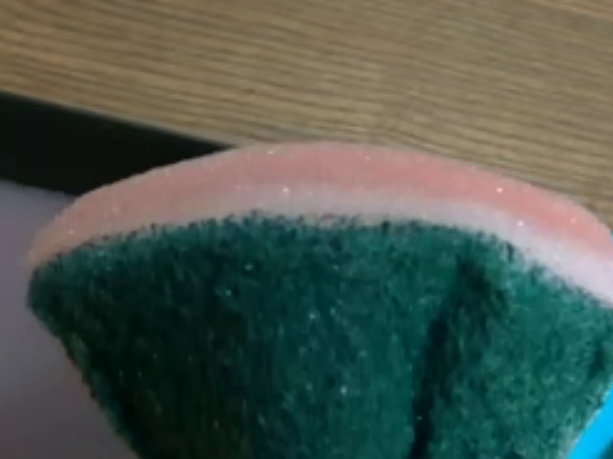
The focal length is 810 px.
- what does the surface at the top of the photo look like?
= it's brown with a streaky wood-grain pattern.
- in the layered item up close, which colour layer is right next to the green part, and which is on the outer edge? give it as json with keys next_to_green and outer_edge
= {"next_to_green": "white", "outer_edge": "pink"}
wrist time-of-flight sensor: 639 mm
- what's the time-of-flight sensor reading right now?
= 639 mm
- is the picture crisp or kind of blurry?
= it's kind of blurry and soft, without much fine detail.
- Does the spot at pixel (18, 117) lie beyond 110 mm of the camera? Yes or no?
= Yes
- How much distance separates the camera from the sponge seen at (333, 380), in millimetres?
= 66
